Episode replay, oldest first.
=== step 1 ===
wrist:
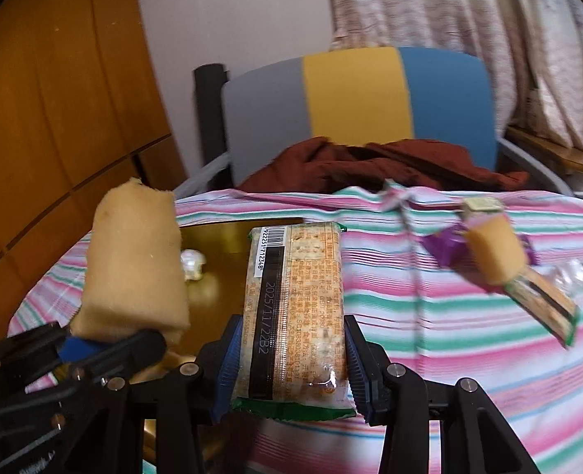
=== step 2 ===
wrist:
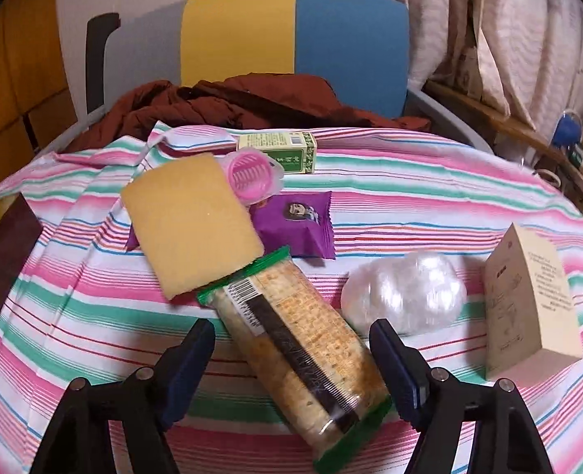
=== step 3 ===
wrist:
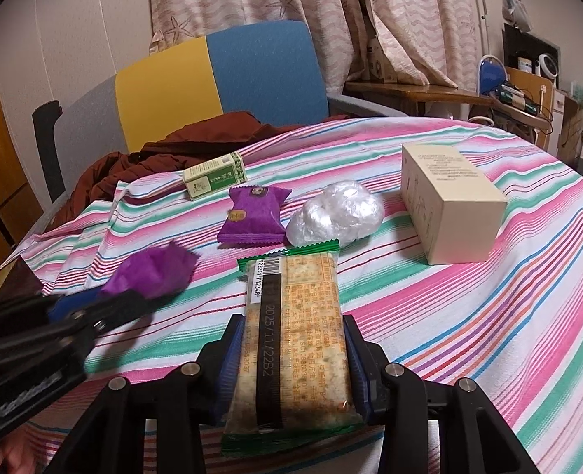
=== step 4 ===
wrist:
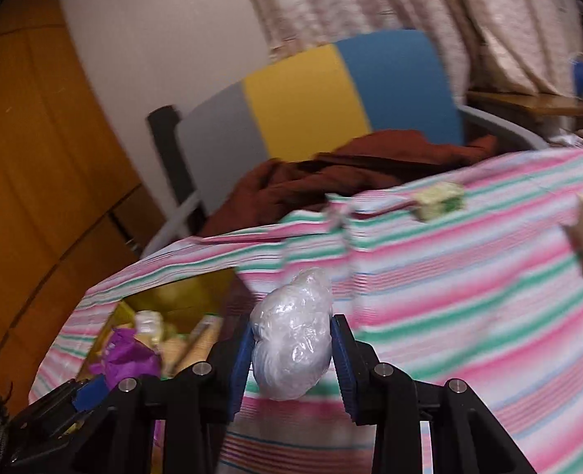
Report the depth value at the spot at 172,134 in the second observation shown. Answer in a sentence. It's roughly 23.8 centimeters from the lens.
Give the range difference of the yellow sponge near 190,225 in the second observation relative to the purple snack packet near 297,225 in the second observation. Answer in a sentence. I'd say -3.3 centimeters.
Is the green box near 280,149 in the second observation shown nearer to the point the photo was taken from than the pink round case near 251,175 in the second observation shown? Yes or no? No.
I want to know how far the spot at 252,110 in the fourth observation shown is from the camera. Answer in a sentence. The depth is 87.9 centimeters.
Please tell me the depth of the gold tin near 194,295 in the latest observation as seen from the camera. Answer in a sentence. It's roughly 33.2 centimeters from the lens.
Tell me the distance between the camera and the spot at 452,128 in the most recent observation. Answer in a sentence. I'd estimate 74.8 centimeters.
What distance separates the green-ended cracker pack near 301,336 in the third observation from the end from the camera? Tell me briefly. 10.9 centimeters or so.
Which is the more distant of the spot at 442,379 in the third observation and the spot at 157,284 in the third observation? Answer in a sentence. The more distant is the spot at 157,284 in the third observation.
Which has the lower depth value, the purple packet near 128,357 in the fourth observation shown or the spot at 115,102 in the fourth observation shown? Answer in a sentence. The purple packet near 128,357 in the fourth observation shown is closer to the camera.
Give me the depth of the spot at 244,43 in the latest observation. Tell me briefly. Roughly 91.8 centimeters.
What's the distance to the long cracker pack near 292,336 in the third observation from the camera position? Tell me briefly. Depth: 10.1 centimeters.
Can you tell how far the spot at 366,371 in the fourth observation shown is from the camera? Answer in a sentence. The camera is 7.1 centimeters from the spot at 366,371 in the fourth observation shown.
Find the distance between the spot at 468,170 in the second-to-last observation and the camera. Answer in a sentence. The depth is 14.5 centimeters.
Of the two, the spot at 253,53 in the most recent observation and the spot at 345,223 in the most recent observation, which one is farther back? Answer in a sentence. The spot at 253,53 in the most recent observation is farther.
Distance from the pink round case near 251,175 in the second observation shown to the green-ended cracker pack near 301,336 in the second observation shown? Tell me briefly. Somewhere around 9.6 centimeters.
